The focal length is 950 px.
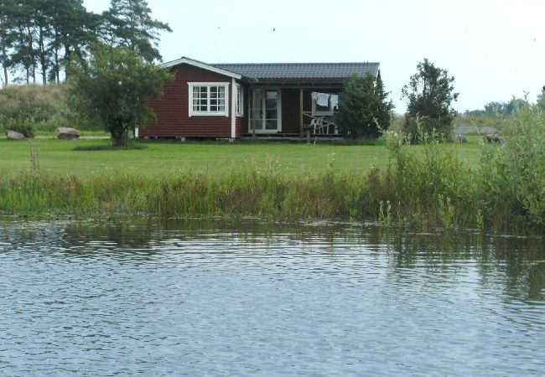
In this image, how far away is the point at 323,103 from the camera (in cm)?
4816

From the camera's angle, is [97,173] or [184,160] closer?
[97,173]

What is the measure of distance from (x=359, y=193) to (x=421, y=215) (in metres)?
1.53

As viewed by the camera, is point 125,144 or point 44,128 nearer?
point 125,144

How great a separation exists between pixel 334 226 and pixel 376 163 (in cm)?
978

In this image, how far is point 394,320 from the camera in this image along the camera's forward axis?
416 inches

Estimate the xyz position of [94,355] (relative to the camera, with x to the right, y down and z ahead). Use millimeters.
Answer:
(-1739, 1633, 9258)

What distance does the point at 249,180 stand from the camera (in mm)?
19984

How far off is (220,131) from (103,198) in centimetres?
2502

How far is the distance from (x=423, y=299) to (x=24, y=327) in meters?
4.78

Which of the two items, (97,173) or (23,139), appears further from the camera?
(23,139)

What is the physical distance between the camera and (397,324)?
1038 centimetres

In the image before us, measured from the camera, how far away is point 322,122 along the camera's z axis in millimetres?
47344

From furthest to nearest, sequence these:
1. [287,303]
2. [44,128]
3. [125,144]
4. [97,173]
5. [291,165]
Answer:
[44,128] → [125,144] → [291,165] → [97,173] → [287,303]

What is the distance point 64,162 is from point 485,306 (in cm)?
2075

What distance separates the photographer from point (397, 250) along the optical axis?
50.8ft

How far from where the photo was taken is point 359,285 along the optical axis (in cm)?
1252

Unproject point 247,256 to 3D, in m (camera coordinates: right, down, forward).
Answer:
(-0.38, 1.06, 14.73)

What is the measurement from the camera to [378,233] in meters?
17.5

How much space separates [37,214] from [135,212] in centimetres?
204

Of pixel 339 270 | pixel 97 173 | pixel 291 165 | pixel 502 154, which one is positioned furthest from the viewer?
pixel 291 165

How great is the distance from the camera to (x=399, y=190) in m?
19.0

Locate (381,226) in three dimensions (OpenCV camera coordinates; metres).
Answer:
(2.10, 0.74, 18.38)
